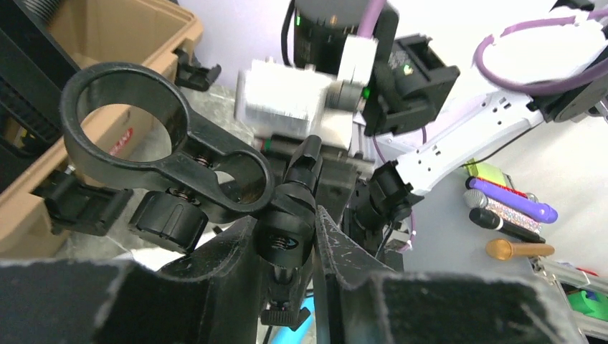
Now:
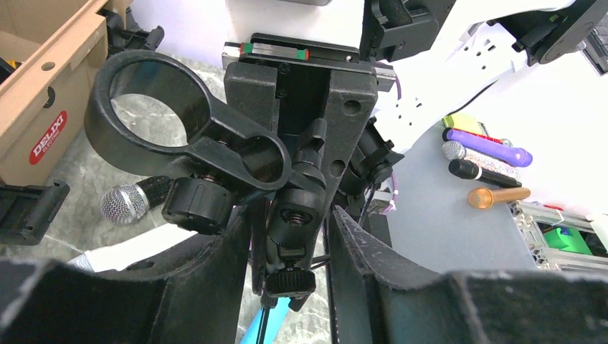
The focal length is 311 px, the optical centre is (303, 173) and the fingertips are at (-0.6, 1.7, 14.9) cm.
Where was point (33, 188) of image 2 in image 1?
[107, 190]
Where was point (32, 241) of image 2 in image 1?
[102, 232]
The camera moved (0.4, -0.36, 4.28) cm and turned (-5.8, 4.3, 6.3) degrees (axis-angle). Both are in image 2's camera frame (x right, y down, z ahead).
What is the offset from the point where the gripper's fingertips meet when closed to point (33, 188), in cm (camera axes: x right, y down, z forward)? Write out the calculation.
Same point in image 1: (107, 190)
Lens distortion: small
With the camera's turn undone = (107, 190) rotated by (5.8, -4.3, -6.3) degrees = (75, 182)
Parallax in x = 75 − 33 = 42 px
Pixels from centre = 75 − 303 = -228 px
Depth = (focal length × move right − pixels from centre × move ahead) ÷ parallax = (311 × 0.4 − (-228) × 4.28) ÷ 42 = (124.4 − (-975.84)) ÷ 42 = 1100.24 ÷ 42 = 26.2 cm
Right of the camera ≈ -23.1 cm
Down from the camera ≈ 1.3 cm
From the fingertips = (right, down, depth) − fingertips = (-23.1, 1.3, 26.2) − (-0.6, 1.7, 14.9) = (-22.5, -0.4, 11.3) cm
Is that point where the fingertips would close? no
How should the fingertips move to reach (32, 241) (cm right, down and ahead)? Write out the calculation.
Same point in image 1: (102, 232)
Lens distortion: small
With the camera's turn undone = (102, 232) rotated by (5.8, -4.3, -6.3) degrees = (78, 226)
Parallax in x = 78 − 32 = 46 px
Pixels from centre = 78 − 303 = -225 px
Depth = (focal length × move right − pixels from centre × move ahead) ÷ parallax = (311 × 0.4 − (-225) × 4.28) ÷ 46 = (124.4 − (-963)) ÷ 46 = 1087.4 ÷ 46 = 23.6 cm
Right of the camera ≈ -20.9 cm
Down from the camera ≈ 5.2 cm
From the fingertips = (right, down, depth) − fingertips = (-20.9, 5.2, 23.6) − (-0.6, 1.7, 14.9) = (-20.3, 3.5, 8.7) cm
Is that point where the fingertips would close? no
